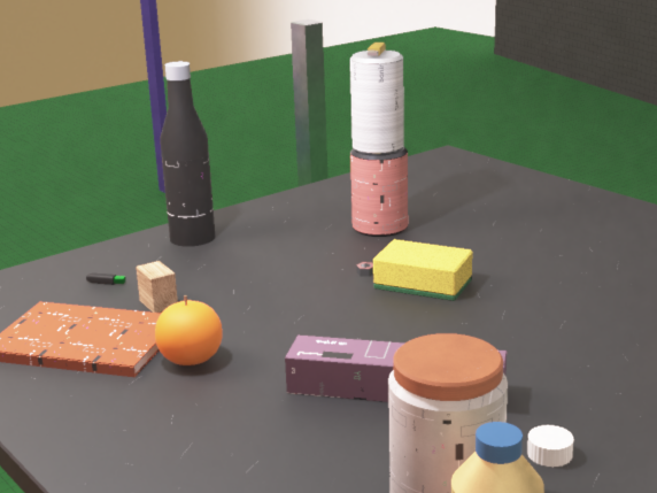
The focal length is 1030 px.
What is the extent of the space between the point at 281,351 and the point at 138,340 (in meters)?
0.148

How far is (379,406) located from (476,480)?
0.287 metres

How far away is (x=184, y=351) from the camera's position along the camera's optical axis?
100.3cm

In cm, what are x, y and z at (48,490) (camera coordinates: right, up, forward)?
(-22.9, -19.9, 84.3)

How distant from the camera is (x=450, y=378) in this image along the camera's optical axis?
2.404 feet

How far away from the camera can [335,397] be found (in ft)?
3.165

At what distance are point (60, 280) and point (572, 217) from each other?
0.672 m

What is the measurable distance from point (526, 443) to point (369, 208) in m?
0.510

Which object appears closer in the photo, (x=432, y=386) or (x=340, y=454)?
(x=432, y=386)

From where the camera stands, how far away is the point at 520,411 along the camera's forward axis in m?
0.931

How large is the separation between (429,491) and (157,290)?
0.482m

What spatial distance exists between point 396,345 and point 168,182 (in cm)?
46.5

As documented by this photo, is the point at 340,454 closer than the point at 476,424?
No

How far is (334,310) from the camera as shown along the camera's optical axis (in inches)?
44.93

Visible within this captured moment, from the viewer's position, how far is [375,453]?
87.7cm

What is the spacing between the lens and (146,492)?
836mm

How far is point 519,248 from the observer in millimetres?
1291

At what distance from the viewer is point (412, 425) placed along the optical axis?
2.448 ft

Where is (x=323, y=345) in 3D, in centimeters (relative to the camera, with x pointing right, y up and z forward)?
(-0.5, -9.4, 98.1)

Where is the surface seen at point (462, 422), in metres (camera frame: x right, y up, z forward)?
(0.095, -0.125, 0.733)
